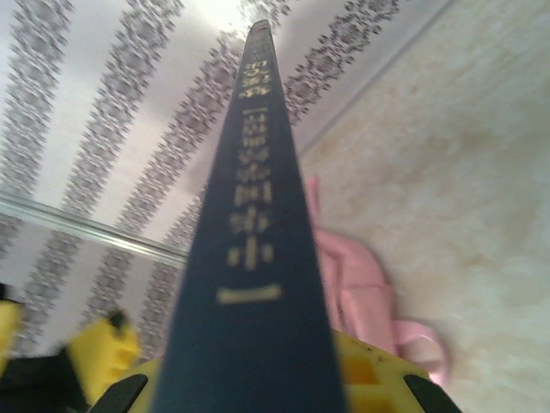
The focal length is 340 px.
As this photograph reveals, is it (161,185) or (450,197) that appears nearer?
(450,197)

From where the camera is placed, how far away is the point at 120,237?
93.3cm

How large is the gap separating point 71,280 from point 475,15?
3.106 ft

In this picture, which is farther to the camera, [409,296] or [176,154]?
[176,154]

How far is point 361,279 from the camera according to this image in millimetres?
361

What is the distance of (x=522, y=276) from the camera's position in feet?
0.879

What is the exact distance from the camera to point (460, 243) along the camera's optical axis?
0.323 meters

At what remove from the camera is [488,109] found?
35.0cm

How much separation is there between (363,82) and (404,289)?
0.377 m

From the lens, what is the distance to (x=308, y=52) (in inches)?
21.65

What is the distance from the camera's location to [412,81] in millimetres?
469

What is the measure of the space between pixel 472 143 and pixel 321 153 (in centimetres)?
28.7

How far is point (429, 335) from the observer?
0.997 ft

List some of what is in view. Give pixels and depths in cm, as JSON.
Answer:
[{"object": "backpack", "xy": [352, 293], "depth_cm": 33.3}]

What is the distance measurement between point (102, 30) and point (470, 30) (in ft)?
1.733

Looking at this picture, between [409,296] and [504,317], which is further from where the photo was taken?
[409,296]

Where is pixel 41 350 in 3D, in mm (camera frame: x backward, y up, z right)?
(-716, -301, -500)

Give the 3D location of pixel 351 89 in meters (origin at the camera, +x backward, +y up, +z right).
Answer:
(-0.595, 0.214, 0.134)
